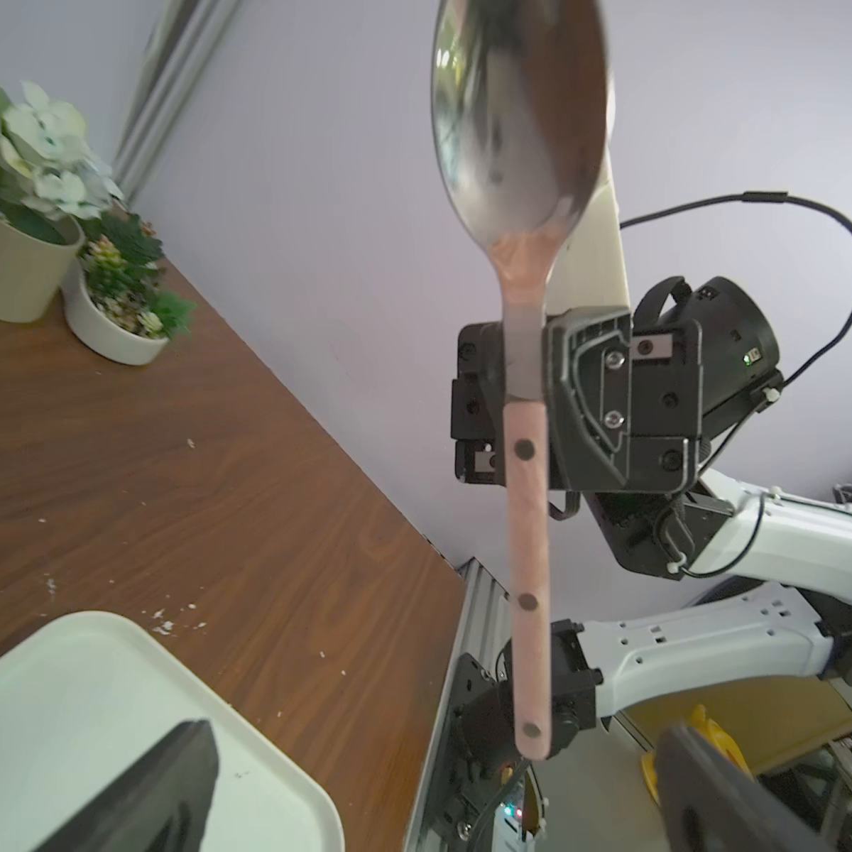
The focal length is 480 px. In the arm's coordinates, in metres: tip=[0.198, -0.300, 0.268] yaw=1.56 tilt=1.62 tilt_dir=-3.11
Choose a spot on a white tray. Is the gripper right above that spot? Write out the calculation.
White tray: at (11, 752)
Where the gripper would land: below the picture
Gap right in the picture ≈ -0.085 m
Gap up in the picture ≈ 0.102 m
Picture right, in the arm's axes = (cos(yaw), sin(yaw)) = (cos(1.56), sin(1.56)) = (0.011, 1.000)
Picture up, in the arm's axes = (-sin(yaw), cos(yaw)) = (-1.000, 0.011)
Move = gap right · picture right + gap up · picture up = -0.085 · (0.011, 1.000) + 0.102 · (-1.000, 0.011) = (-0.103, -0.084) m
New position = tip + move = (0.198, -0.300) + (-0.103, -0.084) = (0.095, -0.384) m
Distance to move = √((-0.103)² + (-0.084)²) = 0.133 m
Lined up (within 0.02 m)? 0.133 ≥ 0.02, so no
